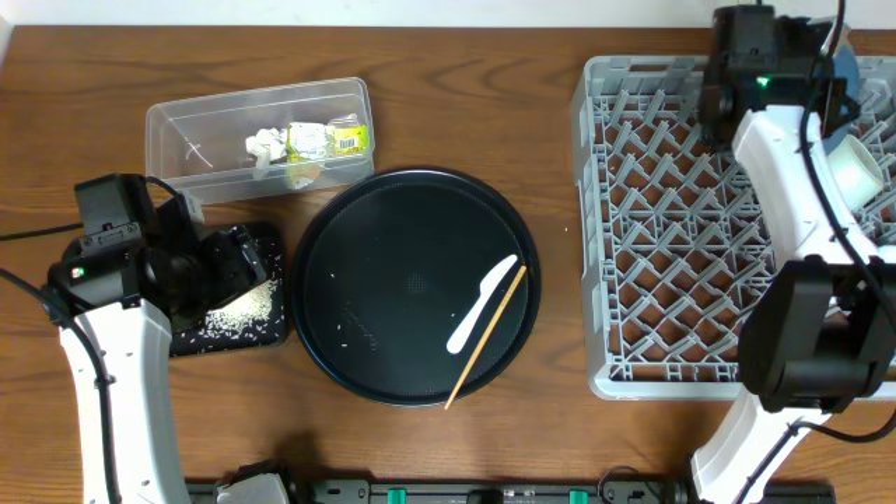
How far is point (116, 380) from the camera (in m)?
0.44
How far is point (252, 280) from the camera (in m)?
0.66
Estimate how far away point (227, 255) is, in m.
0.65
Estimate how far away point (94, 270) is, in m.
0.48
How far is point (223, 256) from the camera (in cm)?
65.4
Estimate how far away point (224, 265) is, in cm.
65.4
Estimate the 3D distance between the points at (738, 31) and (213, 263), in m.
0.58
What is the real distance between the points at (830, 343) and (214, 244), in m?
0.57
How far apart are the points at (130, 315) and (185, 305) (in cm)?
15.5
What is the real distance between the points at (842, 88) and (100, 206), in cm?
74.0
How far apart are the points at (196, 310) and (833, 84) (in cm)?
70.7
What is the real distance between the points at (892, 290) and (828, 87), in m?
0.31
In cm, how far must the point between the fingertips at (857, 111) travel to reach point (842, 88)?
9.7
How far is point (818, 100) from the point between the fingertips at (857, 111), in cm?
10.6
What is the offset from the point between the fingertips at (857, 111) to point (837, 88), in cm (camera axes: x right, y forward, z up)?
-7.2, -7.9, 0.6
